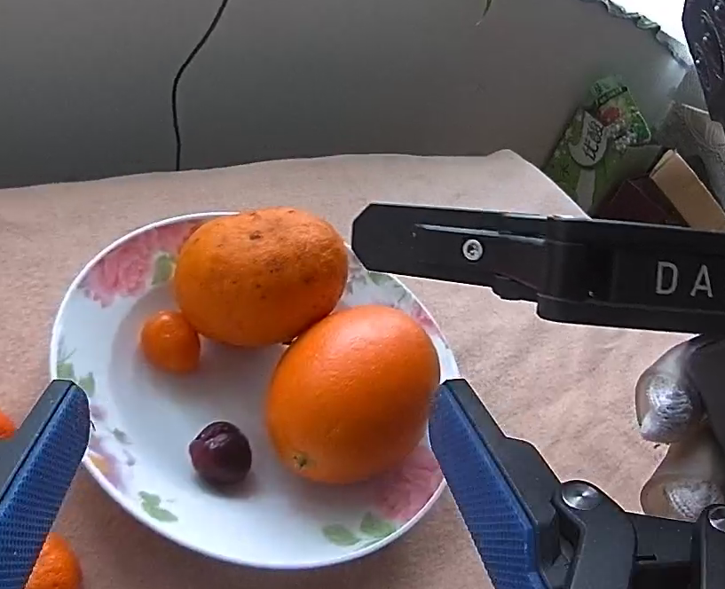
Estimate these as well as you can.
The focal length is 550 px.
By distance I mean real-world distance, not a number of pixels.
The spot at (367, 235) and the spot at (91, 367) are 12.5 centimeters apart.
The estimated depth of the spot at (367, 235) from the camera is 14.9 centimeters.
Of the spot at (165, 98) and the spot at (311, 357), the more remote from the camera is the spot at (165, 98).
